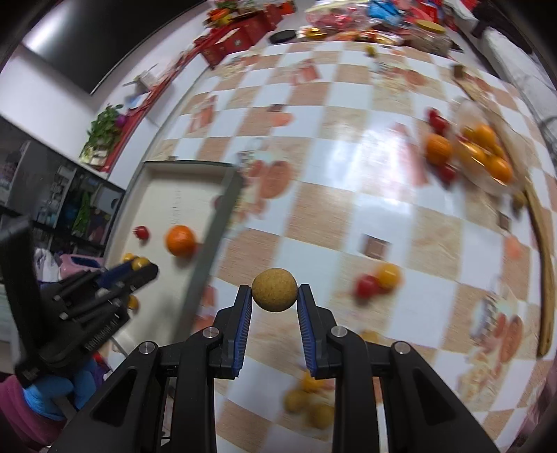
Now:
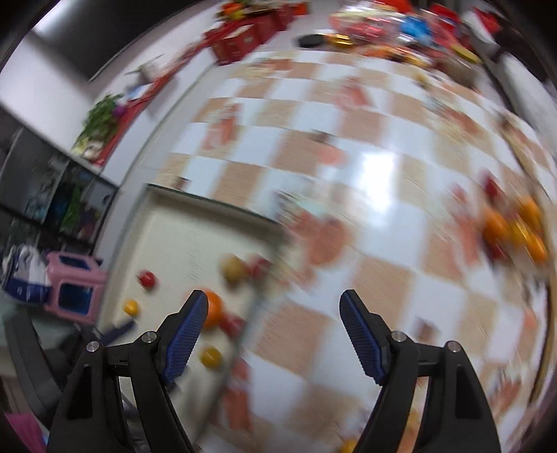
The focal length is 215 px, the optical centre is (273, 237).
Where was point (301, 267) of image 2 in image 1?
[254, 201]
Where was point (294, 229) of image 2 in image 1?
[249, 174]
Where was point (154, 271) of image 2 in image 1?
[147, 226]
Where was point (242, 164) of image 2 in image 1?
[215, 138]
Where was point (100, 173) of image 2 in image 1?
[107, 178]
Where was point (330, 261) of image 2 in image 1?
[277, 193]
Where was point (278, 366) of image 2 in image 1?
[237, 286]
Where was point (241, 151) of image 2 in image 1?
[216, 129]
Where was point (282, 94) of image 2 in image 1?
[249, 83]
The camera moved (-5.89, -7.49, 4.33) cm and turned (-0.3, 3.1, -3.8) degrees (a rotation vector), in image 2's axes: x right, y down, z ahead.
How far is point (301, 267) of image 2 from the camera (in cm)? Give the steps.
In image 1: (254, 201)
Lens distortion: small
With the camera's turn undone = (254, 201) rotated by (0.3, -3.1, 3.8) degrees = (245, 198)
Parallax in y = 198 - 267 = -69 px
Pixels from centre = 198 - 237 = -39 px
Depth = (focal length * move down - pixels from centre * move ahead) / parallax = (215 * (-7.49) - (-39) * 4.33) / (-69) = (-1610.35 - (-168.87)) / (-69) = -1441.48 / (-69) = 20.9 cm
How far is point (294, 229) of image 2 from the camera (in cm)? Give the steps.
In image 1: (249, 174)
Lens distortion: small
With the camera's turn undone = (249, 174) rotated by (0.3, -3.1, 3.8) degrees = (241, 170)
Parallax in y = 170 - 229 = -59 px
Pixels from centre = 170 - 237 = -67 px
Depth = (focal length * move down - pixels from centre * move ahead) / parallax = (215 * (-7.49) - (-67) * 4.33) / (-59) = (-1610.35 - (-290.11)) / (-59) = -1320.24 / (-59) = 22.4 cm
